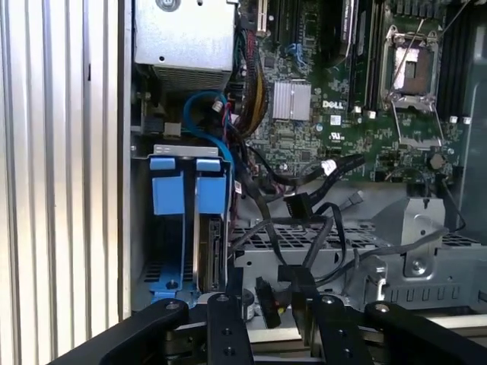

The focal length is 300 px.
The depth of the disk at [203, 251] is 223 millimeters.
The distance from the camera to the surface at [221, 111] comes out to 270 millimeters.
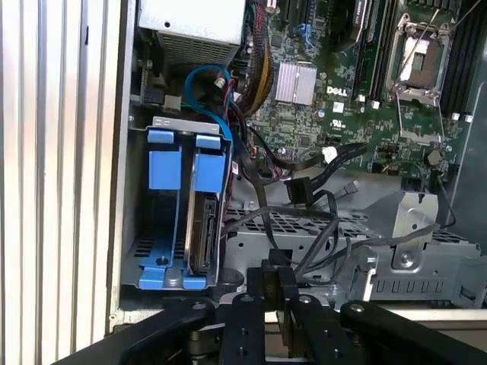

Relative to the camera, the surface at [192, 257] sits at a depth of 225 millimeters.
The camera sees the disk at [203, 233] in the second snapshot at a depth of 222 millimeters.
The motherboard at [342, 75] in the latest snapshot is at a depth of 351 millimeters.
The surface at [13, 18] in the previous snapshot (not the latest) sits 313 millimeters from the camera.
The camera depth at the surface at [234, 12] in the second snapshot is 185 millimeters.
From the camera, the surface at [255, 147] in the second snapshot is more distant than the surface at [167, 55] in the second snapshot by 113 millimeters.
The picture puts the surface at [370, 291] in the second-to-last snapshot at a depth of 253 millimeters.
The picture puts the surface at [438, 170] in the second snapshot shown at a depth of 400 millimeters.
